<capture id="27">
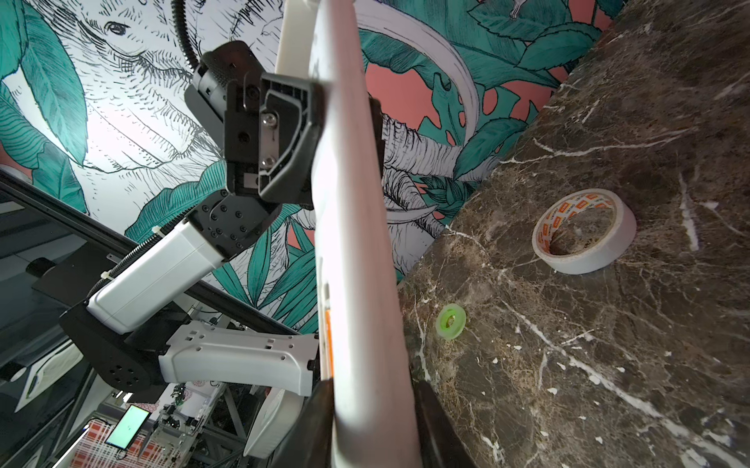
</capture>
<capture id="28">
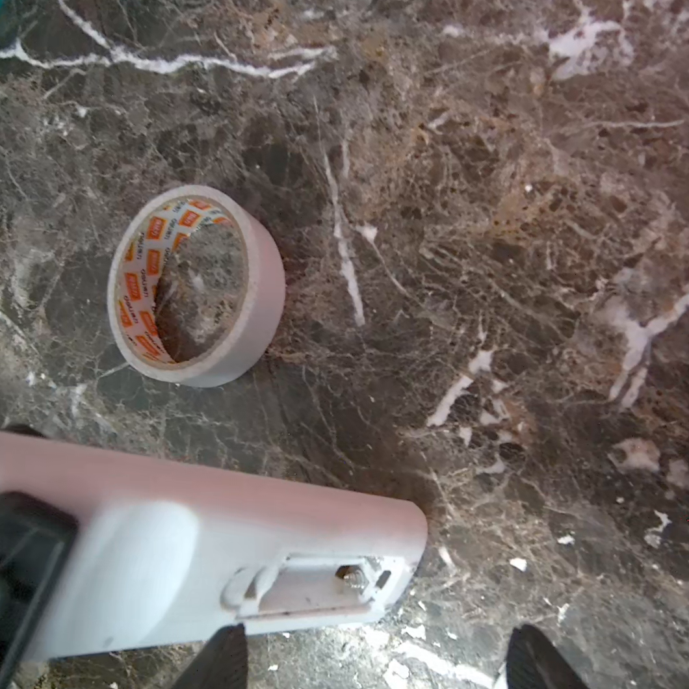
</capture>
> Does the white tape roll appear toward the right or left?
left
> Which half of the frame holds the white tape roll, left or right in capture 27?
right
